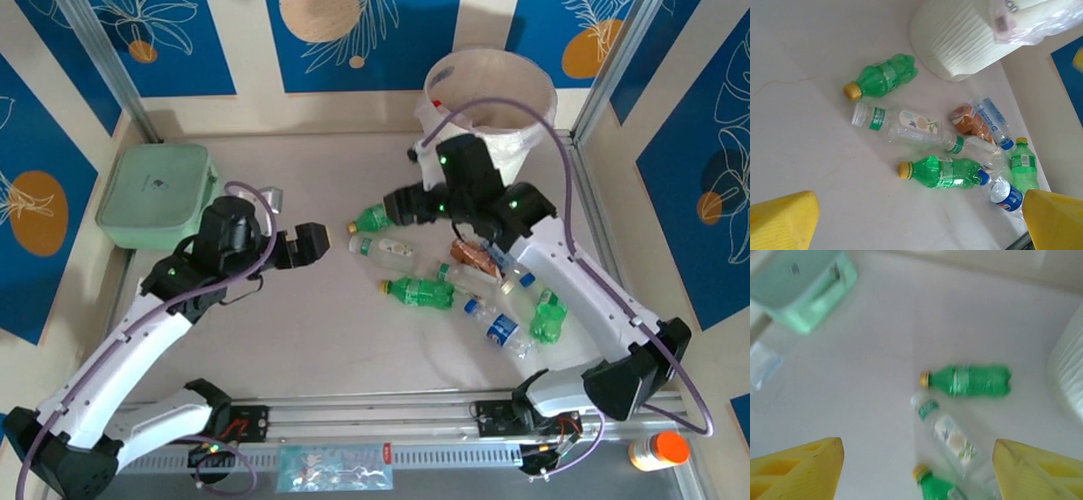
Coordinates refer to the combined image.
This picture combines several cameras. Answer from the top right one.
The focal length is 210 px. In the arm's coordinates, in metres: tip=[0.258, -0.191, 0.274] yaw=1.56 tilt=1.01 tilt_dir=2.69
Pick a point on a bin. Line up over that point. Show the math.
Bin: at (958, 41)
Where the gripper would land: (819, 211)
Gap right in the image ≈ 0.188 m
Gap up in the image ≈ 0.321 m
Image right, in the arm's axes = (cos(yaw), sin(yaw)) = (cos(1.56), sin(1.56)) = (0.011, 1.000)
Image up, in the arm's axes = (-sin(yaw), cos(yaw)) = (-1.000, 0.011)
Move = gap right × image right + gap up × image up = 0.188 × (0.011, 1.000) + 0.321 × (-1.000, 0.011) = (-0.319, 0.192) m
Target = tip + move = (0.258, -0.191) + (-0.319, 0.192) = (-0.061, 0.001) m
Length of the move = √((-0.319)² + 0.192²) = 0.372 m
Lined up to begin with (within 0.02 m)? 0.372 ≥ 0.02, so no
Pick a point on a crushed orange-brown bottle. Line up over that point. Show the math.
Crushed orange-brown bottle: at (968, 117)
Where the gripper would land: (819, 211)
Gap right in the image ≈ 0.260 m
Gap up in the image ≈ 0.192 m
Image right, in the arm's axes = (cos(yaw), sin(yaw)) = (cos(1.56), sin(1.56)) = (0.011, 1.000)
Image up, in the arm's axes = (-sin(yaw), cos(yaw)) = (-1.000, 0.011)
Move = gap right × image right + gap up × image up = 0.260 × (0.011, 1.000) + 0.192 × (-1.000, 0.011) = (-0.189, 0.262) m
Target = tip + move = (0.258, -0.191) + (-0.189, 0.262) = (0.069, 0.071) m
Length of the move = √((-0.189)² + 0.262²) = 0.323 m
Lined up to begin with (within 0.02 m)? 0.323 ≥ 0.02, so no
